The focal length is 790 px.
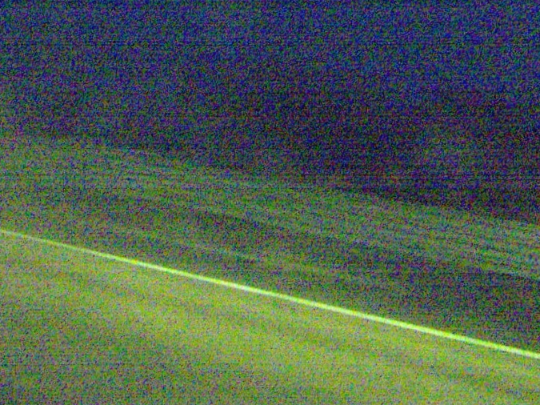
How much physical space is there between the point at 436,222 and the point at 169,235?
459 centimetres

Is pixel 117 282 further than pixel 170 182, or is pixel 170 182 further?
pixel 170 182

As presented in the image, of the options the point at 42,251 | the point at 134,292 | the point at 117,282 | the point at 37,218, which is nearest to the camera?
the point at 134,292

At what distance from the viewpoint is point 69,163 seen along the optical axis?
15.1 meters

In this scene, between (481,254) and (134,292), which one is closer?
(134,292)

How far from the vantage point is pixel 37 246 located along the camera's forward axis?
11268mm

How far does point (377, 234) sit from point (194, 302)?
4.47m

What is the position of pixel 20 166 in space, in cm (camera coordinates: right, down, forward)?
(-508, -70, 1565)

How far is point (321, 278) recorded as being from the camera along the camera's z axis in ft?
40.4

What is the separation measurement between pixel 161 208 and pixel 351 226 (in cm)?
373

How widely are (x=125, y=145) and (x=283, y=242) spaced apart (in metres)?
4.79

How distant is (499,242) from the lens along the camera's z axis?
1161 centimetres

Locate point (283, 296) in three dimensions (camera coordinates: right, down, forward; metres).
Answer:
(0.15, 1.08, 9.62)

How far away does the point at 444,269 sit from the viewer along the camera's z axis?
1280 centimetres

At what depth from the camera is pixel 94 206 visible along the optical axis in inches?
579

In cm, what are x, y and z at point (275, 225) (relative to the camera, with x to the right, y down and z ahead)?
(6, 35, 1311)

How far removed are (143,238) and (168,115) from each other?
23484 millimetres

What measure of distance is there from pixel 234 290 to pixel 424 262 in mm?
4081

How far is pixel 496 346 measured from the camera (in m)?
8.51

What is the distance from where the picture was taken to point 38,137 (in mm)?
17234

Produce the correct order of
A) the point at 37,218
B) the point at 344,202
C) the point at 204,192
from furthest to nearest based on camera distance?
the point at 37,218, the point at 204,192, the point at 344,202

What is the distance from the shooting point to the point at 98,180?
14.7 metres

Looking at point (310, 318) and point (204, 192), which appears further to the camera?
point (204, 192)
